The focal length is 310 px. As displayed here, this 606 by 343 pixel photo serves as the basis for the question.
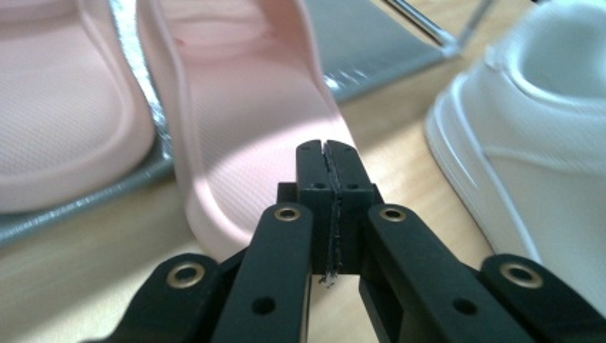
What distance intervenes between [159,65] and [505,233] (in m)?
0.214

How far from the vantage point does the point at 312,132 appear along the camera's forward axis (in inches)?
6.19

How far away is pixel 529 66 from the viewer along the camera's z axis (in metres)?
0.167

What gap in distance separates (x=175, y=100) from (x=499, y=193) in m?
0.181

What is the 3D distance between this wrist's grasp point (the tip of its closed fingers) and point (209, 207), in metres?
0.052

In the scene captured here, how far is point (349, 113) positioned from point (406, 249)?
6.85 inches

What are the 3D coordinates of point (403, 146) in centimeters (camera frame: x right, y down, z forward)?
(7.1, -1.8, 21.9)

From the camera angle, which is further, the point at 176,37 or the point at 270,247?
the point at 176,37

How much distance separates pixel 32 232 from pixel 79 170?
40 mm

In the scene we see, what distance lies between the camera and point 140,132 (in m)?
0.158

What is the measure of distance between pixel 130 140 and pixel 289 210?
4.48 inches

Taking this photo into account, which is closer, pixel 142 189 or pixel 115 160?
pixel 115 160

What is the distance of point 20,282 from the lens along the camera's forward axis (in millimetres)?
135

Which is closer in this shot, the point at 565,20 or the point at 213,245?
the point at 213,245

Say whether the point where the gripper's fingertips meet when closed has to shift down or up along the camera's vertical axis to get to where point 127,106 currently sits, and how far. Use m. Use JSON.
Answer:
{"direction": "up", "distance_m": 0.029}

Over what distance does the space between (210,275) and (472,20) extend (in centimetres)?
30.8

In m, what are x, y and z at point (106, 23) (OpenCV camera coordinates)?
(-0.119, -0.090, 0.186)

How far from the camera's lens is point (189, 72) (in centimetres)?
17.2

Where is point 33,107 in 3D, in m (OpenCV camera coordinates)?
(-0.127, -0.030, 0.145)

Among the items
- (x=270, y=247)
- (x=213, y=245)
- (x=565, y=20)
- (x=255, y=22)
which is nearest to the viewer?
(x=270, y=247)

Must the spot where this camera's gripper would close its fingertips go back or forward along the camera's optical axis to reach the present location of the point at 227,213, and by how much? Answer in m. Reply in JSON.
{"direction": "forward", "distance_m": 0.021}

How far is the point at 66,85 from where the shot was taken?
0.157 m

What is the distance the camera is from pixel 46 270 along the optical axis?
0.139 meters

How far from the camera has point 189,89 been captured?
166mm

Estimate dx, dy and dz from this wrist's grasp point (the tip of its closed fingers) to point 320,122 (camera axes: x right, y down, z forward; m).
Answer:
(0.005, -0.021, 0.055)

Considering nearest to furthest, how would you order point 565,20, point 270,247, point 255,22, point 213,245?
1. point 270,247
2. point 213,245
3. point 565,20
4. point 255,22

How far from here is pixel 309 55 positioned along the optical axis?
192 mm
